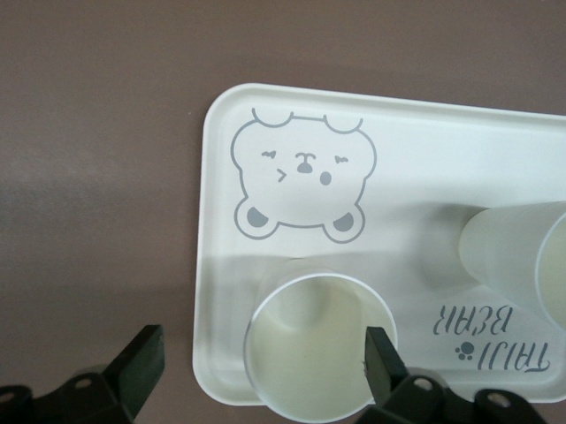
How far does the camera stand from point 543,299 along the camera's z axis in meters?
0.182

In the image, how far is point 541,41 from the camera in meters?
0.258

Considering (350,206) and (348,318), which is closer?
(348,318)

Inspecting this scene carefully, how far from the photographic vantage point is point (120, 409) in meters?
0.086

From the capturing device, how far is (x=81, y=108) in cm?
22.5

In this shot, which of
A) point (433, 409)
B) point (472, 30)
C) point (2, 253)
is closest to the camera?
point (433, 409)

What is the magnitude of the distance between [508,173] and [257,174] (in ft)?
0.630

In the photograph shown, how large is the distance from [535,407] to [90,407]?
1.106 ft

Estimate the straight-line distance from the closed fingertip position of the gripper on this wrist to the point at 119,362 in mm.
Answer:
67

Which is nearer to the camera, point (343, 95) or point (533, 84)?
point (343, 95)

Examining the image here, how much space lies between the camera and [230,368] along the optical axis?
24.5cm

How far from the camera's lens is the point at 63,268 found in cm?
23.1

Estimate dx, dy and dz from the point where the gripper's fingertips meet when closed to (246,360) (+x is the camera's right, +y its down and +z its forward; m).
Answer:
(-0.009, 0.008, 0.000)

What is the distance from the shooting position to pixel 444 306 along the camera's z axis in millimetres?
263

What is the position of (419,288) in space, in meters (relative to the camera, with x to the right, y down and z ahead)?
(0.102, 0.055, 0.260)

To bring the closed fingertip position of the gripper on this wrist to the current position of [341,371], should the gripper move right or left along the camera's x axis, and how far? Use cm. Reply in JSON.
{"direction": "right", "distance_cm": 4.3}

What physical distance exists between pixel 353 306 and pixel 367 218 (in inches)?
2.56

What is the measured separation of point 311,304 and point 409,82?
17.7 cm

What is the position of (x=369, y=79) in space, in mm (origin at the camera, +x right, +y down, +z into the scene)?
(60, -99, 246)

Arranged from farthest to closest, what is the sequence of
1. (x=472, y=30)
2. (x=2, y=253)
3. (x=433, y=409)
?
(x=472, y=30), (x=2, y=253), (x=433, y=409)

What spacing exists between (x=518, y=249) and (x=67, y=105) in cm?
29.3

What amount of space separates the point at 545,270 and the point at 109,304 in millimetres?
268

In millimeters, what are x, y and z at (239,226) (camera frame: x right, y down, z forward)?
(-33, 7, 240)

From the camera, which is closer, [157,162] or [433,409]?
[433,409]

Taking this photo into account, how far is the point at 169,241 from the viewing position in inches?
9.35

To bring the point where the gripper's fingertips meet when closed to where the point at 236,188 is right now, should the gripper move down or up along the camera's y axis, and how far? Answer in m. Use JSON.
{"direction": "up", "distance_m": 0.081}

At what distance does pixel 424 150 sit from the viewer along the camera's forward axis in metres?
0.252
